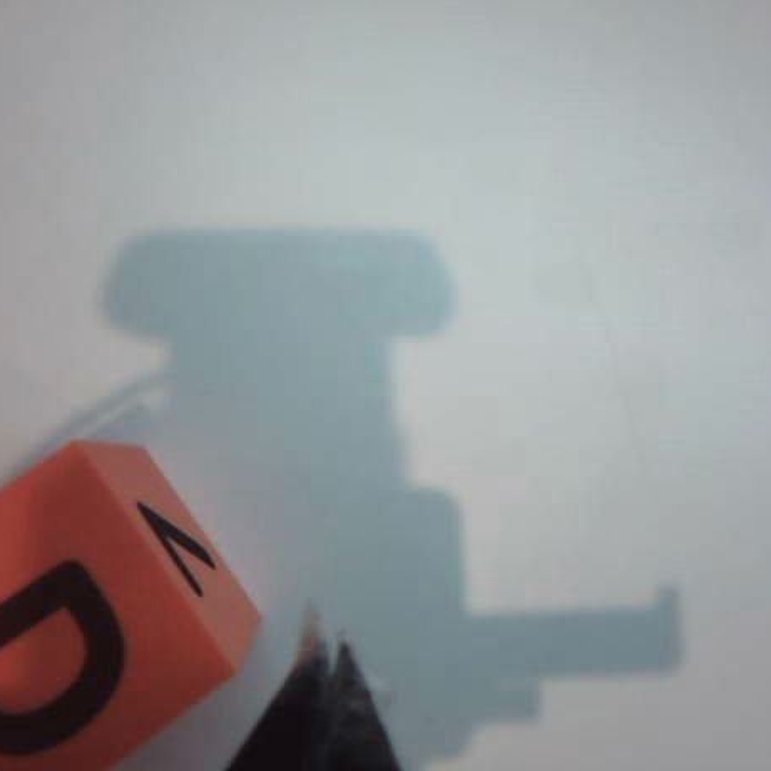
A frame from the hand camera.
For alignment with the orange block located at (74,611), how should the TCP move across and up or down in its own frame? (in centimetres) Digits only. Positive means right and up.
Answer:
-4.9, -2.5
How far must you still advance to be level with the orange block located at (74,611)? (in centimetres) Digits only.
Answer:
2.9
